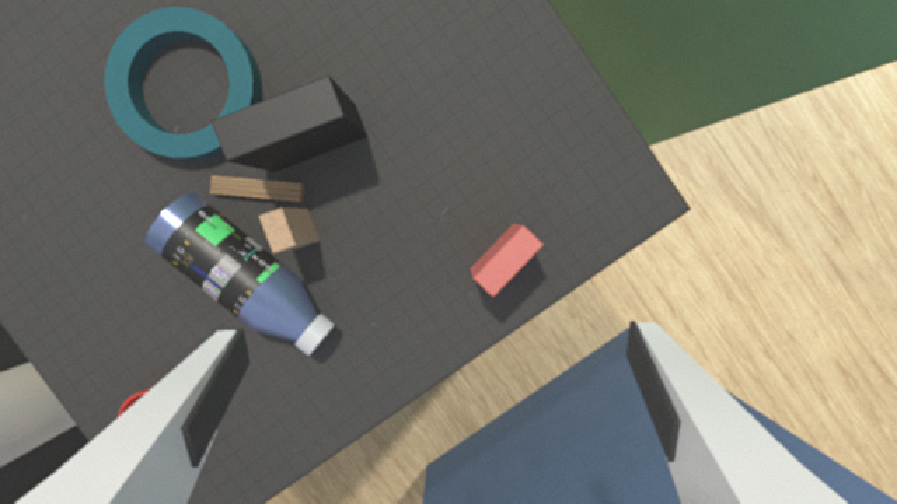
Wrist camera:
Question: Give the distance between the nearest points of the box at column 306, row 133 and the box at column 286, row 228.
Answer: roughly 3.5 cm

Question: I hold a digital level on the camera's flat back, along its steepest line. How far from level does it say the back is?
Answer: roughly 4 degrees

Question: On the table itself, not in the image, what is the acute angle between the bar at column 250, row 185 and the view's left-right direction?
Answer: roughly 5 degrees

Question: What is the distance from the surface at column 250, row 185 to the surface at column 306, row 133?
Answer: roughly 11.3 cm

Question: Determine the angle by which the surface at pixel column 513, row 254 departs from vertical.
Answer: roughly 90 degrees

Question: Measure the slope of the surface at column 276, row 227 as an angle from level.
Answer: roughly 0 degrees

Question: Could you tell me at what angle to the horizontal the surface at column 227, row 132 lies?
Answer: roughly 0 degrees

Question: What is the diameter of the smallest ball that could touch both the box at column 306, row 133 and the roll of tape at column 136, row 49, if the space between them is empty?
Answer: roughly 1.2 cm

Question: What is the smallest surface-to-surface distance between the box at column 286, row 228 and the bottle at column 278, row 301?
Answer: roughly 1.4 cm

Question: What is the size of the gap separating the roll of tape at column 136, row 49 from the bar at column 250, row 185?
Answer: roughly 1.5 cm

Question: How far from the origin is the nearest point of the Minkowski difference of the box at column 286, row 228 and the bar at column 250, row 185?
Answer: roughly 0.6 cm

